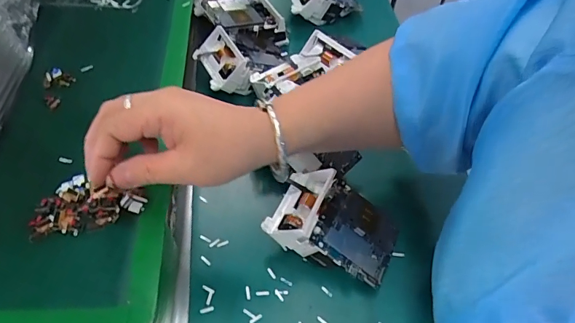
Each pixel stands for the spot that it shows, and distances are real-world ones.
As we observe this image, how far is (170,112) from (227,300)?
0.612 ft

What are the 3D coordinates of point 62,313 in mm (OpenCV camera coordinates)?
(-144, 97, 267)

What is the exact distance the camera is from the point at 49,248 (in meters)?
0.29

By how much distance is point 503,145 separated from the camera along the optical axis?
0.24 meters

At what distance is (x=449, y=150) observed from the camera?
1.109ft

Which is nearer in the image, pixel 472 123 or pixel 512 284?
pixel 512 284

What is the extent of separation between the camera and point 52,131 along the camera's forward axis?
1.195 feet

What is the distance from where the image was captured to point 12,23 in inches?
16.99

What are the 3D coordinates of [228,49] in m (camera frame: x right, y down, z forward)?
(-0.072, -0.135, 0.503)

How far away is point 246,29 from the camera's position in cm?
53.8

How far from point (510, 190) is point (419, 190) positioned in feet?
0.65

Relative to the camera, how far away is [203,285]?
0.37 meters

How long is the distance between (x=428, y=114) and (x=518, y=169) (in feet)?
0.29

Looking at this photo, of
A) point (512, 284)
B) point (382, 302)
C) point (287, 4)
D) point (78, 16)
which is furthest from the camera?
point (287, 4)

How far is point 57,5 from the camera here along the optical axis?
470 millimetres

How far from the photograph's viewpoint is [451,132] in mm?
321

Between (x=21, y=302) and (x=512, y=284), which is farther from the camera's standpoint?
(x=21, y=302)

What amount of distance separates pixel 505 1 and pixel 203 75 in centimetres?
33.4

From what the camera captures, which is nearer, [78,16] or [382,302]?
[382,302]

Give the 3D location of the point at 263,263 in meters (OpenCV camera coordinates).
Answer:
(-0.023, 0.095, 0.388)

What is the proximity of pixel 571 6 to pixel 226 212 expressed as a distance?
0.32m

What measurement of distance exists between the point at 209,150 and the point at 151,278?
0.319ft

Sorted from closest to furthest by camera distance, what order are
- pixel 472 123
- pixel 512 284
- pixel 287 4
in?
pixel 512 284 < pixel 472 123 < pixel 287 4
